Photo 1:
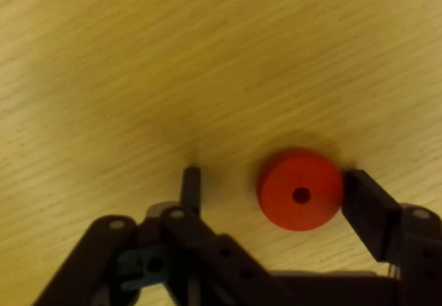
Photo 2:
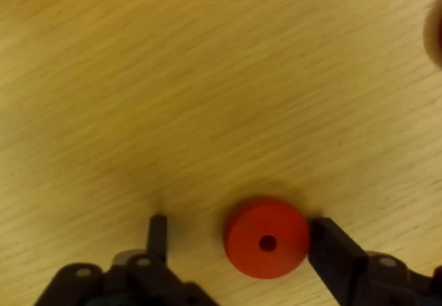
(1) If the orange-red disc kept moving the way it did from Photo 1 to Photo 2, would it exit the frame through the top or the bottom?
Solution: The bottom.
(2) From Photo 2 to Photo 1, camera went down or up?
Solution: Down.
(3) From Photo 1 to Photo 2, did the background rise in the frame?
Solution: No.
